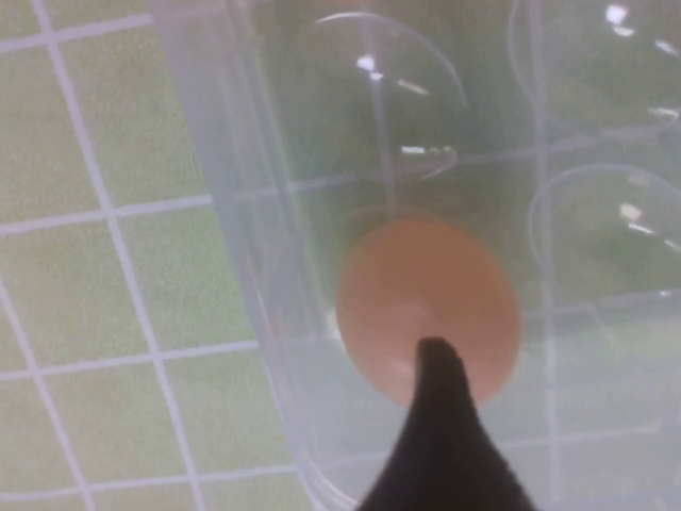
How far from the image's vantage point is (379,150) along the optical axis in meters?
0.18

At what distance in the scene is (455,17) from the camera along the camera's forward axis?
16.2 centimetres

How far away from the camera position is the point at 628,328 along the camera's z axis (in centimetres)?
19.5

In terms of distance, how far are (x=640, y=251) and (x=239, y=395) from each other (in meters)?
0.13

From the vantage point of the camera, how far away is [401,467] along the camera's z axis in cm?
7.2

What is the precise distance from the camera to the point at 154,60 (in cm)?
17.2

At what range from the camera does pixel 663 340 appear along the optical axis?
197mm

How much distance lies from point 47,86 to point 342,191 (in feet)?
0.28

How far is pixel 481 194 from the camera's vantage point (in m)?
0.18

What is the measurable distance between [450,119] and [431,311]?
2.13 inches

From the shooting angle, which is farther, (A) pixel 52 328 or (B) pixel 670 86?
(A) pixel 52 328

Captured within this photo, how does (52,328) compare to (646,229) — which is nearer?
(646,229)

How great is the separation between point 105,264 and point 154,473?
0.08 m

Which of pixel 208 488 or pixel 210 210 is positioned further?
pixel 208 488

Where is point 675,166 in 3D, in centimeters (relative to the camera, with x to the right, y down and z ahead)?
(9.1, -2.6, 17.3)

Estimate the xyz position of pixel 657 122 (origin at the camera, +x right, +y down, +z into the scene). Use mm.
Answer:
(85, -36, 169)

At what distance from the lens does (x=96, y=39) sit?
17.1 cm
